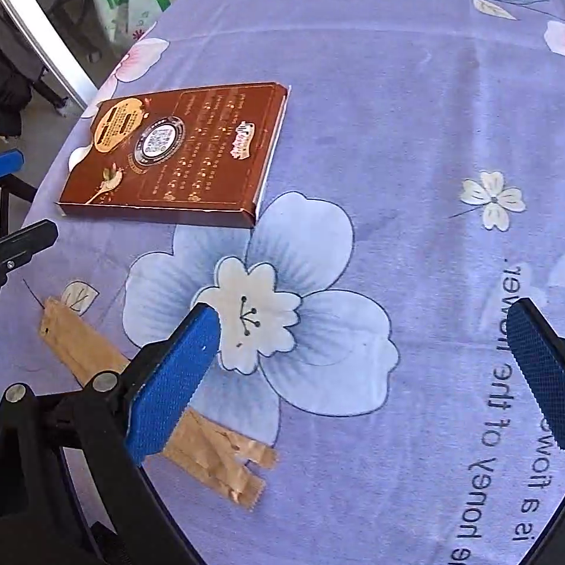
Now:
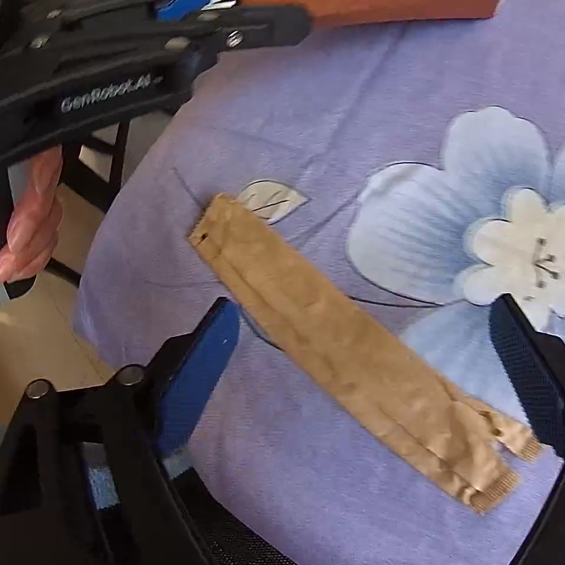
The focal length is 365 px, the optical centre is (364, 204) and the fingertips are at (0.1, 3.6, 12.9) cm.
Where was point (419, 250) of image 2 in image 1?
[163, 319]
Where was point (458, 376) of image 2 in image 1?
[203, 408]
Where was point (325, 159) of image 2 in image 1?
[105, 259]
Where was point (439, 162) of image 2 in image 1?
[171, 248]
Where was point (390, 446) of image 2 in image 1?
[176, 462]
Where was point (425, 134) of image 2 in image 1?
[163, 227]
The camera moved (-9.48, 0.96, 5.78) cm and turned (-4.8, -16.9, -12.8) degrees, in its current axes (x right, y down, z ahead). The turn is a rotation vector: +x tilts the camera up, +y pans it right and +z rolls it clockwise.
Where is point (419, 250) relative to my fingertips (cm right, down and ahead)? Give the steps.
In image 1: (163, 319)
Lens distortion: too large to triangulate
Estimated depth ~ 15.9 cm
Right of the camera = (x - centre x) * depth / focal length = (419 - 364) * 15.9 / 365 = 2.4 cm
Down from the camera = (y - centre y) * depth / focal length = (250 - 204) * 15.9 / 365 = 2.0 cm
Offset = (right, down, depth) - fingertips = (2.4, 2.0, 15.9) - (0.1, 3.6, 12.9) = (2.3, -1.6, 3.0) cm
Between the fingers? no
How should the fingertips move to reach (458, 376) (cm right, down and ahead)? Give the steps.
In image 1: (203, 408)
Lens distortion: too large to triangulate
Estimated depth ~ 13.2 cm
Right of the camera ~ 3.8 cm
Down from the camera ~ 6.9 cm
Offset = (right, down, depth) - fingertips = (3.8, 6.9, 13.2) - (0.1, 3.6, 12.9) = (3.7, 3.3, 0.3) cm
Between the fingers? no
